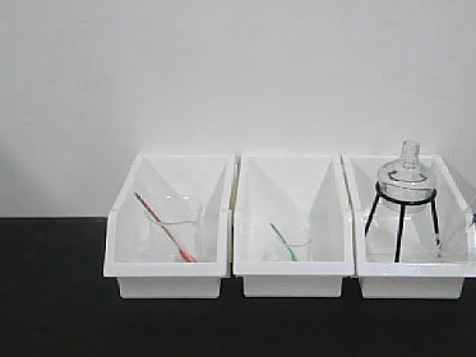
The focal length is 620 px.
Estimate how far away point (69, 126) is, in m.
0.965
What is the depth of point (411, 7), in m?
0.889
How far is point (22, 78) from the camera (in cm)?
94.1
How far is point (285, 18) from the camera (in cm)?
89.9
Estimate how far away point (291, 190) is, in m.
1.001
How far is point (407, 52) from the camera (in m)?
0.919
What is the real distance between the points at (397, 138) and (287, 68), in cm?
20.4
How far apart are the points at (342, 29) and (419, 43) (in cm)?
11.5
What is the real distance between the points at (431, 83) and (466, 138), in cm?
10.9
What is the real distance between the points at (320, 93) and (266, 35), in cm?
12.2
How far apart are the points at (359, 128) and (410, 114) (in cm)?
8.1
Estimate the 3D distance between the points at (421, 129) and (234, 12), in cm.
33.8
